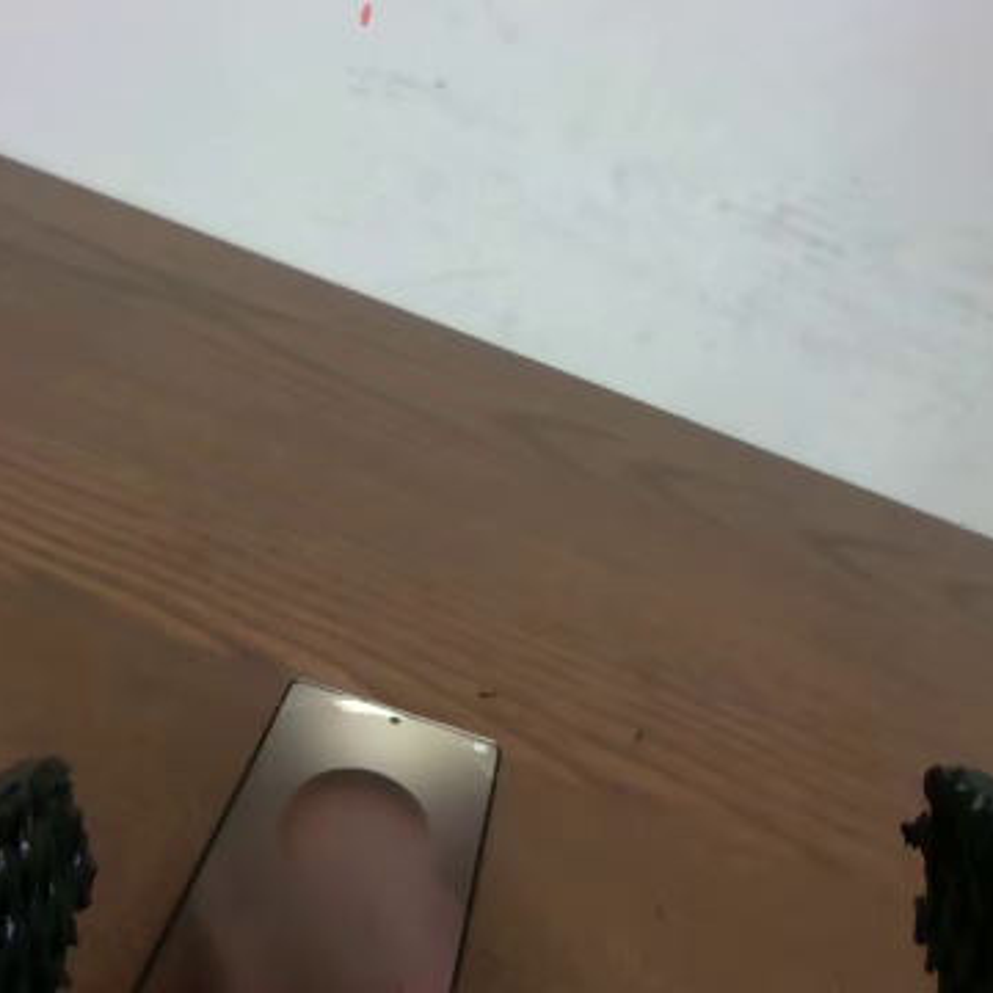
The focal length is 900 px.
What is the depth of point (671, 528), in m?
0.494
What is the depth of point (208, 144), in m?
0.579
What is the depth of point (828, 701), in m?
0.412
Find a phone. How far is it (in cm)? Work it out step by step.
Location: (332, 886)
Endpoints: (215, 832), (467, 914)
Span in the image = √((467 - 215)² + (914 - 832)²) = 265 px
True span ≈ 7.8 cm
Distance from the camera = focal length × true span / span in the image = 900 × 7.8 / 265 = 26.5 cm
